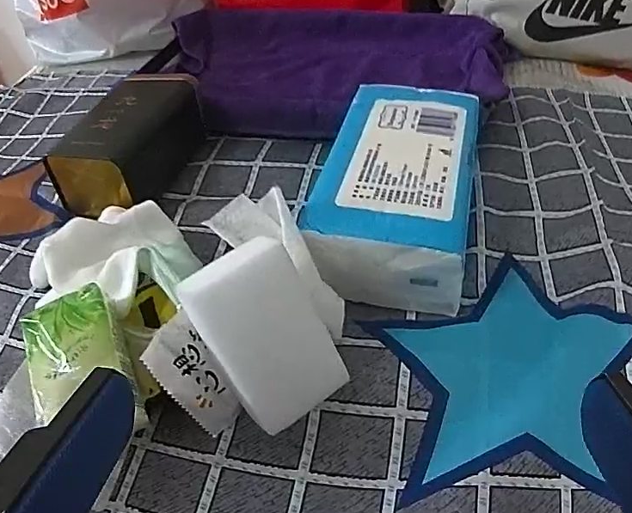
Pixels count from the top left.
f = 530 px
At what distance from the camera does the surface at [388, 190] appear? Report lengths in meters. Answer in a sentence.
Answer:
The surface at [388, 190] sits 0.290 meters from the camera.
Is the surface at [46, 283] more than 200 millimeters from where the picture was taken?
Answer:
Yes.
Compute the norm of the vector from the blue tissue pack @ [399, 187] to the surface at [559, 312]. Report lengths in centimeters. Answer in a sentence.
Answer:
A string stretched from the blue tissue pack @ [399, 187] to the surface at [559, 312] would measure 11.8 centimeters.
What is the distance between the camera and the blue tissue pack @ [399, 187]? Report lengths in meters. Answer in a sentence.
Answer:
The blue tissue pack @ [399, 187] has a depth from the camera of 0.290 meters.
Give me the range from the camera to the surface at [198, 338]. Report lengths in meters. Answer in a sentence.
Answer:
From the viewpoint of this photo, the surface at [198, 338] is 0.247 meters away.
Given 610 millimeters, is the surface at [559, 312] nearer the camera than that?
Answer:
Yes.
